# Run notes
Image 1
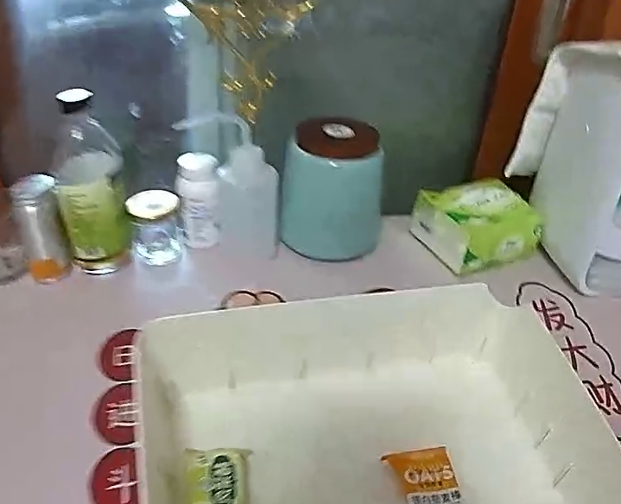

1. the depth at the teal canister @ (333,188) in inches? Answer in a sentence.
The camera is separated from the teal canister @ (333,188) by 21.1 inches.
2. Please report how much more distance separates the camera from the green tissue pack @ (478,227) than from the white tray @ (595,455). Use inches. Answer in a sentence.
From the camera, the green tissue pack @ (478,227) is more distant than the white tray @ (595,455) by 9.4 inches.
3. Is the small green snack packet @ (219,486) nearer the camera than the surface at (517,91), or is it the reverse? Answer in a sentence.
For the small green snack packet @ (219,486) versus the surface at (517,91), closer to the camera is the small green snack packet @ (219,486).
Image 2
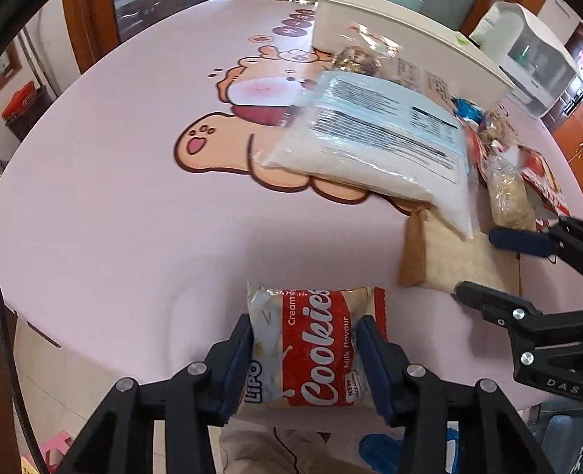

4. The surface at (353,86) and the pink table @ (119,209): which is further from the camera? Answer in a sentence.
Of the pair the surface at (353,86) and the pink table @ (119,209), the one farther out is the surface at (353,86).
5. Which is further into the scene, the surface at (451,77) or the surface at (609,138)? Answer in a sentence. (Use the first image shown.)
In terms of distance to the camera, between the surface at (451,77) and the surface at (609,138) the larger belongs to the surface at (451,77).
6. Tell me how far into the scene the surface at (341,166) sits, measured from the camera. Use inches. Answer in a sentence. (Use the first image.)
Looking through the camera, the surface at (341,166) is about 20.6 inches away.
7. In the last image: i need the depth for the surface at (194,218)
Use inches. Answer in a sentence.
Seen from the camera, the surface at (194,218) lies at a depth of 5.8 inches.
